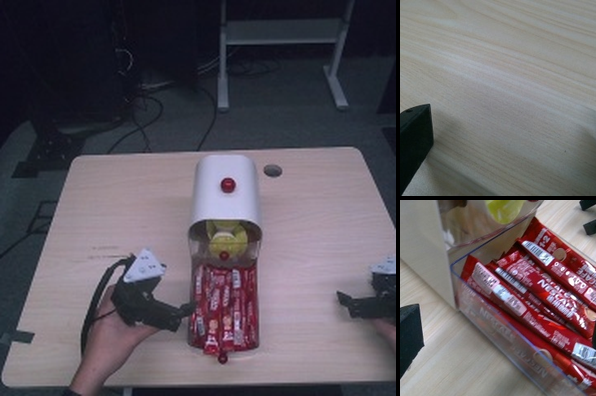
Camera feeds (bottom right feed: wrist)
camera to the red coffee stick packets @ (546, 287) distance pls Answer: Close to 6 inches.
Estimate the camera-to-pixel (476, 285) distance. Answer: I'd estimate 6 inches.
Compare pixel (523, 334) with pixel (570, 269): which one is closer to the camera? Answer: It looks like pixel (523, 334) is nearer.
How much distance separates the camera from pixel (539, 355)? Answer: 5 inches.
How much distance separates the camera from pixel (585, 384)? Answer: Its depth is about 5 inches.
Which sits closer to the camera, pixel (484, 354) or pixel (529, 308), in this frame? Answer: Pixel (529, 308), it seems.
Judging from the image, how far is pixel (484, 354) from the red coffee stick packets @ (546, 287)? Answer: approx 4 inches
